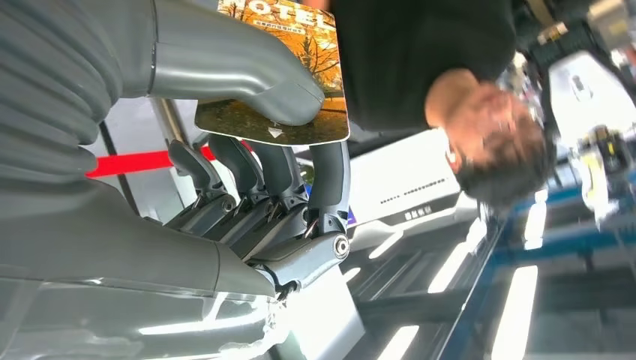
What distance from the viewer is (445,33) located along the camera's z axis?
0.663 meters

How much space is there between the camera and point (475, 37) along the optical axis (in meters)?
0.662

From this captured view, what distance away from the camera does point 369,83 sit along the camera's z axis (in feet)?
2.434

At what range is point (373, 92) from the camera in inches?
29.36

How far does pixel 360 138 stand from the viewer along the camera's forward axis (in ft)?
3.649
